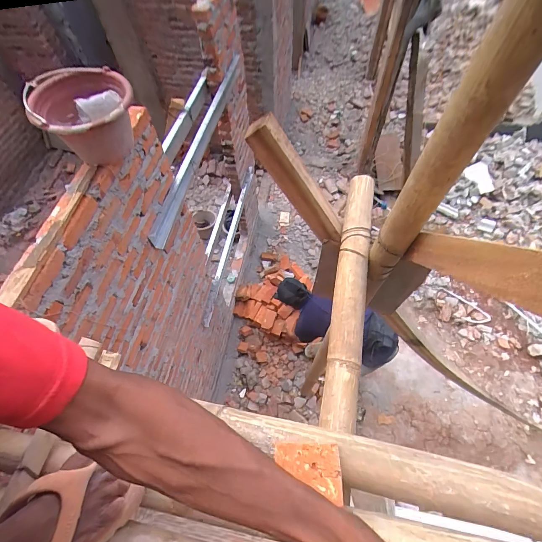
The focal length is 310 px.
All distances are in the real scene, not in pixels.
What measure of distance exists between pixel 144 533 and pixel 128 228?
827mm

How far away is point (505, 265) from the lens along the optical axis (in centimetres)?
32.3

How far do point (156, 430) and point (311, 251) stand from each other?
2.66 metres

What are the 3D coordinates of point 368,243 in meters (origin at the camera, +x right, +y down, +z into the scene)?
(0.201, -0.056, 0.637)

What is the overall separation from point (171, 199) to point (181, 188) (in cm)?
6.7

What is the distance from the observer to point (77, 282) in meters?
0.82

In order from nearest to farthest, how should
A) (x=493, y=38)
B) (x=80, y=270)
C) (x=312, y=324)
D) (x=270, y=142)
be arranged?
(x=493, y=38)
(x=270, y=142)
(x=80, y=270)
(x=312, y=324)

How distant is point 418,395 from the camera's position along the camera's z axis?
92.27 inches

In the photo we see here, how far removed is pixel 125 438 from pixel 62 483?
0.679 feet

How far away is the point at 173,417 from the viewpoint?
0.26 m

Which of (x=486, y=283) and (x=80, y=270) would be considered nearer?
(x=486, y=283)

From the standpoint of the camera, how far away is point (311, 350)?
2407mm

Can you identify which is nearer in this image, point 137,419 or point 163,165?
point 137,419

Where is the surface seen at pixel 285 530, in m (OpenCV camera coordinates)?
(0.011, 0.211, 0.250)

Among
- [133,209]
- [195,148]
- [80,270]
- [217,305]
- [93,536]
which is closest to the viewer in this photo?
[93,536]

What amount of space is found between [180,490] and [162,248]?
1077 mm

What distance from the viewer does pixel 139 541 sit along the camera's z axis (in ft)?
1.28

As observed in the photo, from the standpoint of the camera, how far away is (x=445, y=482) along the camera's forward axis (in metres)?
0.38

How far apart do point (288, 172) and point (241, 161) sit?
1692 millimetres

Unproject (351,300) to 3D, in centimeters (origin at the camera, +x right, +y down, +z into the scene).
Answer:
(15.0, 5.6, 57.1)

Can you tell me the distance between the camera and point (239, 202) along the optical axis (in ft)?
7.33

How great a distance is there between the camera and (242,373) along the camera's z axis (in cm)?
245.4

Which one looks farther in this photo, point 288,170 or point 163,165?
point 163,165
